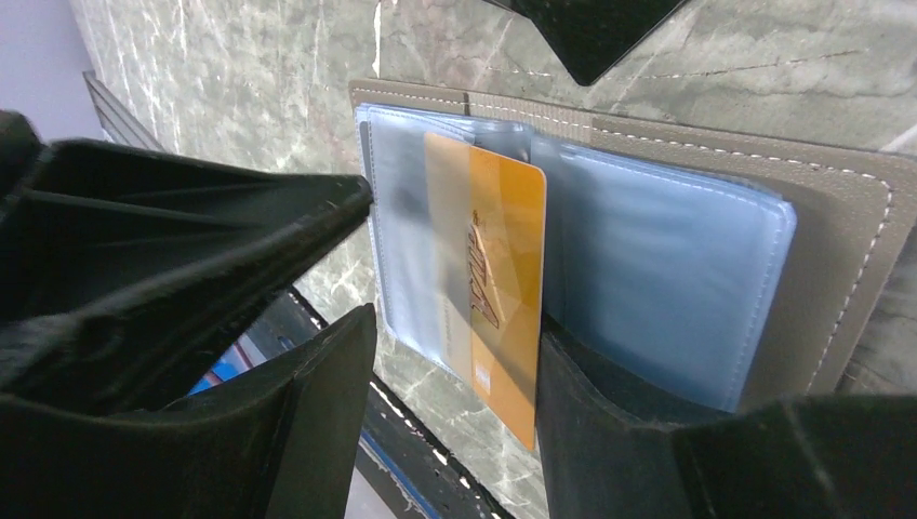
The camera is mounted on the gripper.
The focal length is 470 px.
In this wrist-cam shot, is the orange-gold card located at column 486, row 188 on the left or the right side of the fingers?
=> right
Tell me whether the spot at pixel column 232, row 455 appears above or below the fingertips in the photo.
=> below
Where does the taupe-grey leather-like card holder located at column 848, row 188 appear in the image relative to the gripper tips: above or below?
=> above
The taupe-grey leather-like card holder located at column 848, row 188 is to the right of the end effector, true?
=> yes
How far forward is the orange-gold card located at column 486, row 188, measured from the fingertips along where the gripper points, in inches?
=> 0.5
